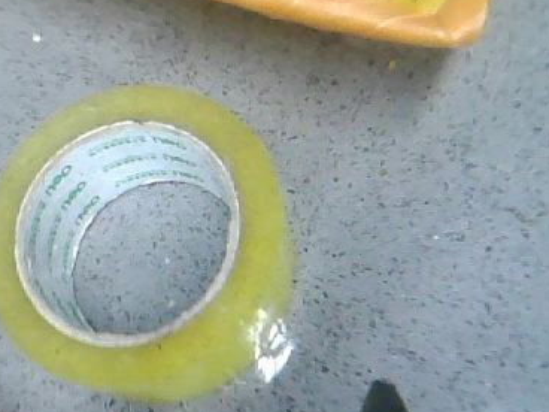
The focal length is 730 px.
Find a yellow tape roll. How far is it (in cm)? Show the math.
Pixel: (124, 139)
Opposite edges: (137, 87), (137, 397)
Span in the image = 397 - 87 = 310 px
True span ~ 11.3 cm
Distance from the camera = focal length * true span / span in the image = 730 * 11.3 / 310 = 26.6 cm
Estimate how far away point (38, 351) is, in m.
0.250
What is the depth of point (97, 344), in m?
0.246
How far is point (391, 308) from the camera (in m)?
0.274
